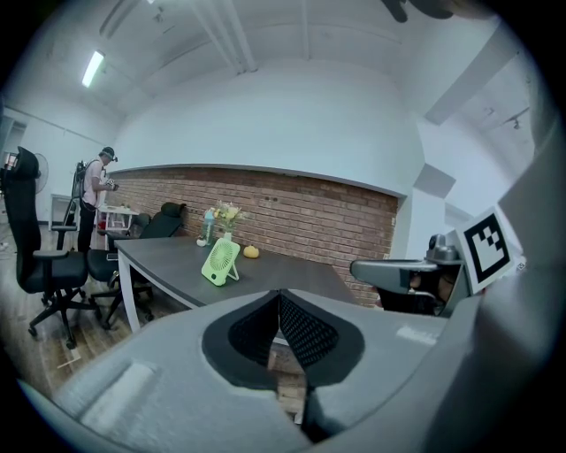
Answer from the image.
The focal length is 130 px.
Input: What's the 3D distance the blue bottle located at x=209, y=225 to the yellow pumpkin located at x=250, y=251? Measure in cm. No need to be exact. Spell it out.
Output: thirty-seven centimetres
